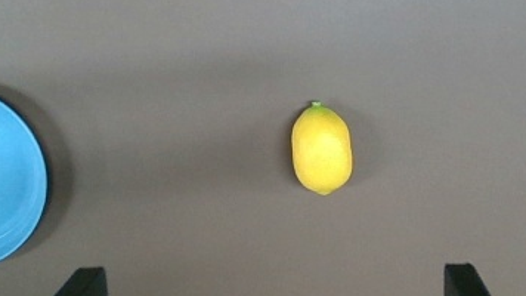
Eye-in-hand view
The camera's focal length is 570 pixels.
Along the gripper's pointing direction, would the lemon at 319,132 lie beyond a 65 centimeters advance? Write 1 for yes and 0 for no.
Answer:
0
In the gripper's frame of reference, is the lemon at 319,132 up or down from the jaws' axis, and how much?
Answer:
5.1 centimeters down
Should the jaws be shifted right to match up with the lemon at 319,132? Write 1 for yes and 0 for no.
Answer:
1
